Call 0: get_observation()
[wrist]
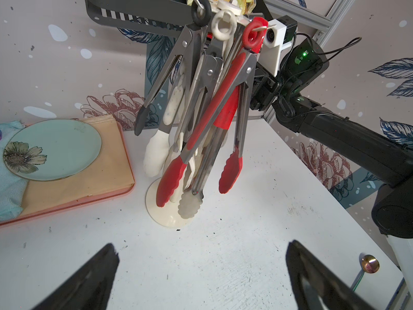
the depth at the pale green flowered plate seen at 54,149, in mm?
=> 433
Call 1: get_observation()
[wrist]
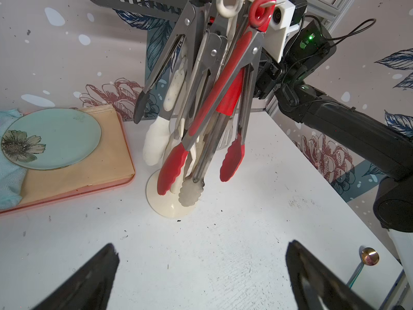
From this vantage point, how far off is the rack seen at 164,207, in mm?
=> 427
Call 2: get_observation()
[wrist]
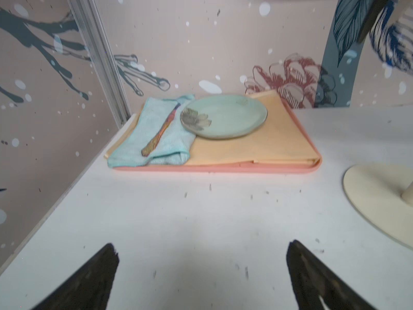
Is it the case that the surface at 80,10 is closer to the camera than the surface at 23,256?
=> no
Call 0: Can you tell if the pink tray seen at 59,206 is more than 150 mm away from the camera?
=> yes
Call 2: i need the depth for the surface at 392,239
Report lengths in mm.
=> 207
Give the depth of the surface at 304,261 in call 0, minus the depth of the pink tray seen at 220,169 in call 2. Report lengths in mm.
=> -219
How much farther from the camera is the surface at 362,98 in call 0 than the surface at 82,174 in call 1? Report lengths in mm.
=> 242
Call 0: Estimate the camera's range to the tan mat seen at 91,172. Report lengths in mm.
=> 430
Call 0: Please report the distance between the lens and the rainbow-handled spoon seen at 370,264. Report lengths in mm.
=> 528
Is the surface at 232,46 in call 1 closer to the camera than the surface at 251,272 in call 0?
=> yes
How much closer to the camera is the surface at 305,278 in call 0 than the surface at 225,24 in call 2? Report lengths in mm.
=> 323
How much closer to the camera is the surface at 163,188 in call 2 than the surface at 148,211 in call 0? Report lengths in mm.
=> 147
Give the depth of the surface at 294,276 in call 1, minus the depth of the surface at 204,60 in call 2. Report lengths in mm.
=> -358
